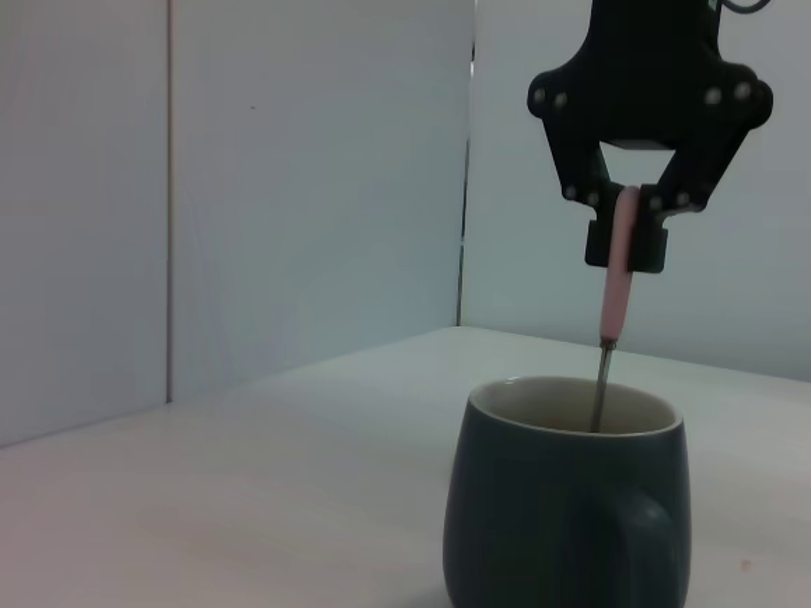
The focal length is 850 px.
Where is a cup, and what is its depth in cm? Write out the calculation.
Location: (567, 520)
Endpoints: (448, 498), (688, 498)
Apparent size = 688 − 448 = 240 px
Physical size ≈ 8.5 cm
Depth = focal length × physical size / apparent size = 850 × 8.5 / 240 = 30.1 cm
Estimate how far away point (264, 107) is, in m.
0.654
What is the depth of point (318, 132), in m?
0.712
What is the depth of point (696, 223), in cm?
83.3
